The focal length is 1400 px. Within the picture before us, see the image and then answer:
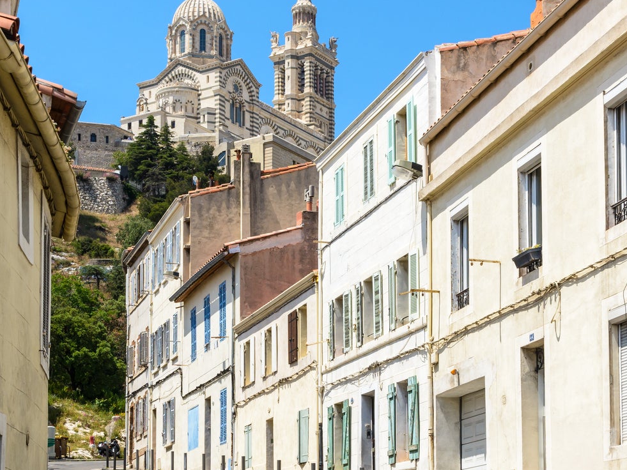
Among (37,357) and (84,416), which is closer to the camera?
(37,357)

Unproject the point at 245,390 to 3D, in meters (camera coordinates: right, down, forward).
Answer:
(-1.85, 4.25, 38.36)

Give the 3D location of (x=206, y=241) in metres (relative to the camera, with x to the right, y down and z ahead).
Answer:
(-3.39, 0.19, 44.33)

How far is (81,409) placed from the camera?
69.8m

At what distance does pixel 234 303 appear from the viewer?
3884cm

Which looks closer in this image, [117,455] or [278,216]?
[278,216]

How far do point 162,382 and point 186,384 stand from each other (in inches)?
154

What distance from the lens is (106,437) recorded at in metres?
65.1

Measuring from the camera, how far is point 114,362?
7491 cm

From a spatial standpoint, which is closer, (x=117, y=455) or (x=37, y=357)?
(x=37, y=357)

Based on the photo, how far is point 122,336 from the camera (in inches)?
3094

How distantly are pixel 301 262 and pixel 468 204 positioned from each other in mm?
16251

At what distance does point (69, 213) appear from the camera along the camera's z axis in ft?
60.6

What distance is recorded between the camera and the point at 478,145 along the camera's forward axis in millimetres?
22860

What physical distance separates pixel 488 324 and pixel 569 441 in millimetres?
3755

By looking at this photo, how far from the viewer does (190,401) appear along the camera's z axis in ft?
145

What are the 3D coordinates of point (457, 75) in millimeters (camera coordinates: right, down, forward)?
(2615, -2898, 25296)

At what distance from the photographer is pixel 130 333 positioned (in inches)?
2220

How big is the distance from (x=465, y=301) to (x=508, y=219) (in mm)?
2526

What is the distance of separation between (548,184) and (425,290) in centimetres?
513

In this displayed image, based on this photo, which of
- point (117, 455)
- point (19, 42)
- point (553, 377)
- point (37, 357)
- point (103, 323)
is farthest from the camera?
point (103, 323)

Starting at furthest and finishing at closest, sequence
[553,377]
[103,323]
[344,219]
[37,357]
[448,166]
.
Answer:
[103,323] > [344,219] > [448,166] > [553,377] > [37,357]

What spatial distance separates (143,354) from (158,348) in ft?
11.8
